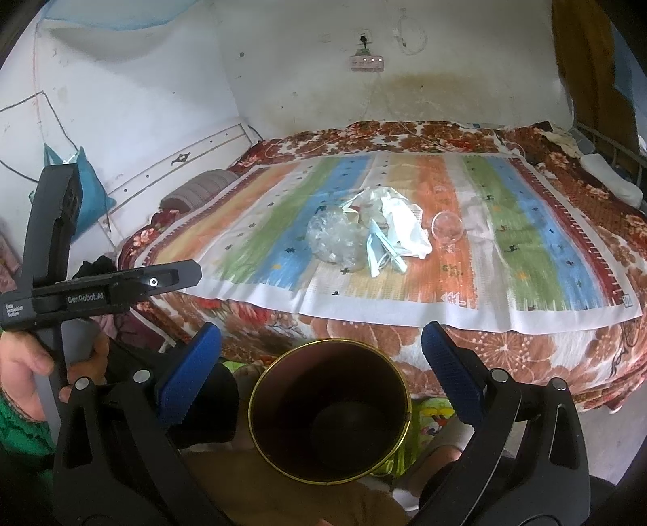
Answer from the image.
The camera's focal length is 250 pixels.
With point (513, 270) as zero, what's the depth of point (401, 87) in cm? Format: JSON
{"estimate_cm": 72}
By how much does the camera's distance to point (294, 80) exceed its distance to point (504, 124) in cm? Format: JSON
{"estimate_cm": 33}
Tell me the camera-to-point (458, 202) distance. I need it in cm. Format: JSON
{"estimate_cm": 56}
